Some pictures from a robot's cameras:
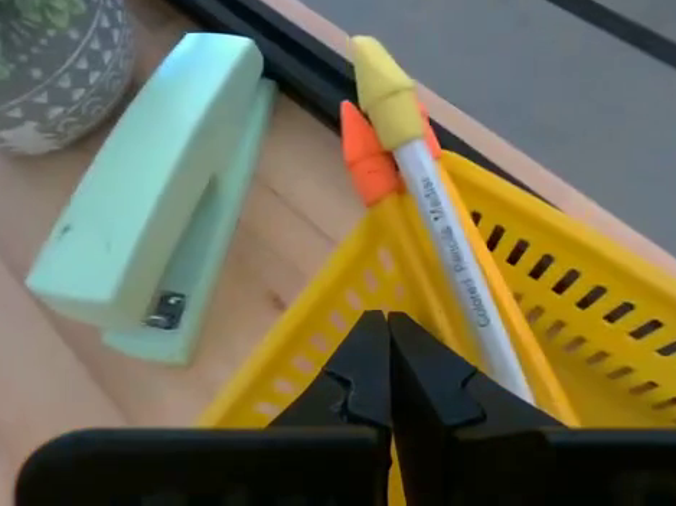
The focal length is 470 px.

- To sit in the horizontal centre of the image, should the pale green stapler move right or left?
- Right.
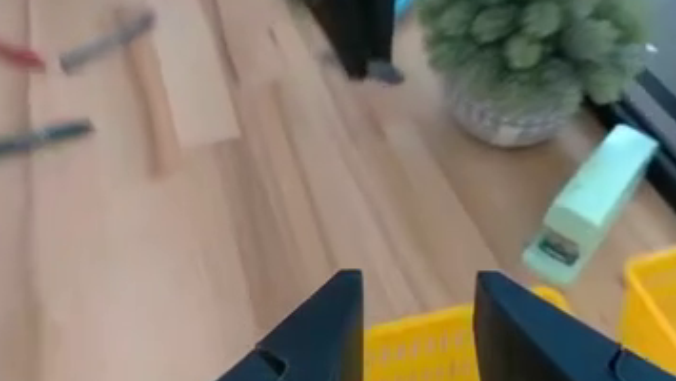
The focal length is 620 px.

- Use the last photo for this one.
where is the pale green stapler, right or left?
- Right.
